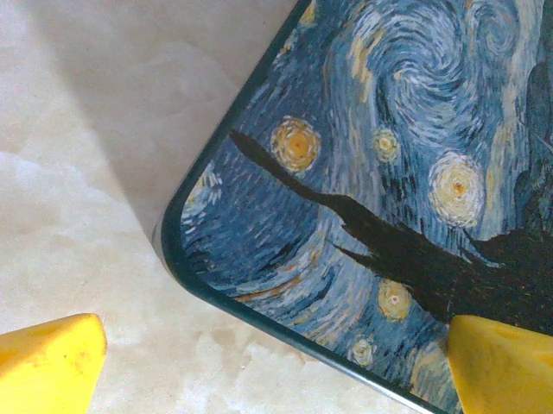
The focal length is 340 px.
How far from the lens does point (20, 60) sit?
12.5 cm

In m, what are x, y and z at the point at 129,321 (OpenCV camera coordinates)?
(-0.055, 0.043, 0.130)

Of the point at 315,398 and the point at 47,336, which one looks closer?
the point at 47,336

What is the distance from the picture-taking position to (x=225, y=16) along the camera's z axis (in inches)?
6.21

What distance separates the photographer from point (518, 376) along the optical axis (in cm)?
6.7

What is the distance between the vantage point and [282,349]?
153 millimetres

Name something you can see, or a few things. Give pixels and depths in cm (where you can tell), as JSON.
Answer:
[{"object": "blue tin", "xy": [388, 172]}, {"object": "worktop", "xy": [77, 172], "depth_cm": 12.8}]

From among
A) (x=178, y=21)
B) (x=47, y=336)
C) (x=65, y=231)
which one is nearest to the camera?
(x=47, y=336)

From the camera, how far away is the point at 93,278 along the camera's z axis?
5.00 inches

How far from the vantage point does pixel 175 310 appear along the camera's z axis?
0.137 meters

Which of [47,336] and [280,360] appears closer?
[47,336]

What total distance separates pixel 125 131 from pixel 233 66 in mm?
58

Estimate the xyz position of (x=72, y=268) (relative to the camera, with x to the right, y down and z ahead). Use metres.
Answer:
(-0.073, 0.022, 0.125)

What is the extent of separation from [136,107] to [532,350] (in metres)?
0.148

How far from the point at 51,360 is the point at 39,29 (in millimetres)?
122

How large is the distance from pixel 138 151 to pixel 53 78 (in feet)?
0.133

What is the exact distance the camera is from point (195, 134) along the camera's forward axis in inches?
5.80

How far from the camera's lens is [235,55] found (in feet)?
0.518
